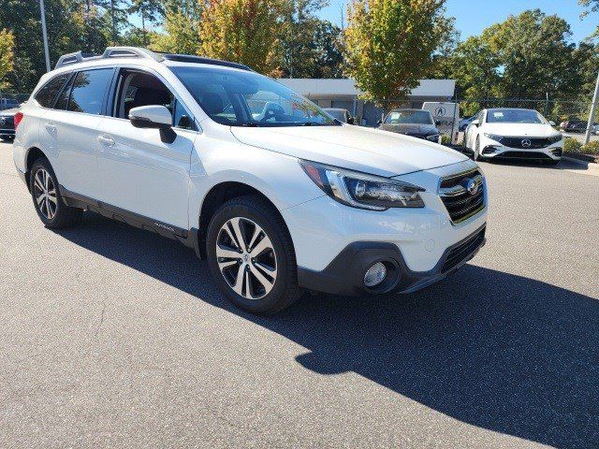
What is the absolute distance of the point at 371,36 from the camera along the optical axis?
20.4 meters

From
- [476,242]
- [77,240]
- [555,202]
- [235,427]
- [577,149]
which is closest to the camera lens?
[235,427]

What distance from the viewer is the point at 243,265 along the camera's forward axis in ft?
10.7

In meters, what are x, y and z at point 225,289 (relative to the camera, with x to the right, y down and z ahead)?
(-0.54, 0.47, 3.42)

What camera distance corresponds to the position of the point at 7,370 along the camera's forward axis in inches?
101

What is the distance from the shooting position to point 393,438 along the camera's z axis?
84.2 inches

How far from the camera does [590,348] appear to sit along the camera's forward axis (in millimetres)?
2943

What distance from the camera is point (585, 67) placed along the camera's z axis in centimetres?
5519

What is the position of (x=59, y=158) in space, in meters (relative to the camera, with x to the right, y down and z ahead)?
(-2.40, -0.66, 4.69)

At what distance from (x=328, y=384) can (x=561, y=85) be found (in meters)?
63.9

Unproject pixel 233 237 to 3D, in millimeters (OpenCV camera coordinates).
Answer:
(-458, 88, 3264)

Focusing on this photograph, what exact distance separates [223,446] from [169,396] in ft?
1.57

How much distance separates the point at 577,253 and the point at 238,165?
375 cm

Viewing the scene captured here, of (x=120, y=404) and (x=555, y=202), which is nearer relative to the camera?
(x=120, y=404)

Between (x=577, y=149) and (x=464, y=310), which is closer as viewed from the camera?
(x=464, y=310)

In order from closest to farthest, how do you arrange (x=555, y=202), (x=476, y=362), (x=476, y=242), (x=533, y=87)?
(x=476, y=362)
(x=476, y=242)
(x=555, y=202)
(x=533, y=87)

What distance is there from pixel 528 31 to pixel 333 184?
6200 cm

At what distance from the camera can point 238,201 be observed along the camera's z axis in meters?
3.16

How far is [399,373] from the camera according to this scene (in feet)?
8.67

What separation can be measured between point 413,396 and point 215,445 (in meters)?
1.04

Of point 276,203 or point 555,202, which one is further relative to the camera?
point 555,202

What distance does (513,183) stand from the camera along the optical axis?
30.3 ft

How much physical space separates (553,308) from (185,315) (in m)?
2.71
